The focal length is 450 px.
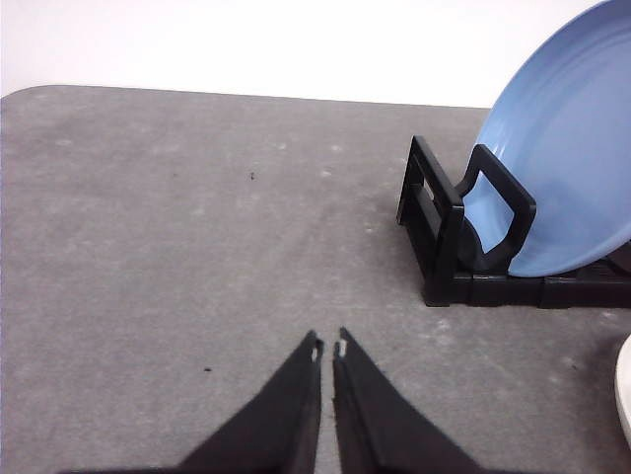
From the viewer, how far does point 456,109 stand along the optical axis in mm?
711

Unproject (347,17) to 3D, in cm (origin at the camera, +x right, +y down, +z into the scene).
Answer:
(2.7, -31.2, 64.1)

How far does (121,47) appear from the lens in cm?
65.1

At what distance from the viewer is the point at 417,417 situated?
3.20 inches

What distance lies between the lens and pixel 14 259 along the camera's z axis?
0.322m

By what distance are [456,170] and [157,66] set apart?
0.464 m

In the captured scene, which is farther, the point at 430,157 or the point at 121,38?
the point at 121,38

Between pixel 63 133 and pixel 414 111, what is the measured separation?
1.561ft

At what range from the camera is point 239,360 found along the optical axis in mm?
259

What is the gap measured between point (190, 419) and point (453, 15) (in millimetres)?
636

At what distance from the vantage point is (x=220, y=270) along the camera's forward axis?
12.94 inches

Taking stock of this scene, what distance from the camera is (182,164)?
47.3cm

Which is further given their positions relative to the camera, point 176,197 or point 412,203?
point 176,197

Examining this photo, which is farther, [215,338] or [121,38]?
[121,38]

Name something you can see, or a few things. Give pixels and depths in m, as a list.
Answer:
- rack (444, 237): 0.284 m
- blue plate (568, 149): 0.332 m

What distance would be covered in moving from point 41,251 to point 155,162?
16.9 cm

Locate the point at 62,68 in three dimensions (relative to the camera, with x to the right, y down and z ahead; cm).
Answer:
(-39.1, -24.7, 66.2)

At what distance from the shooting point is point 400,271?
1.128 ft
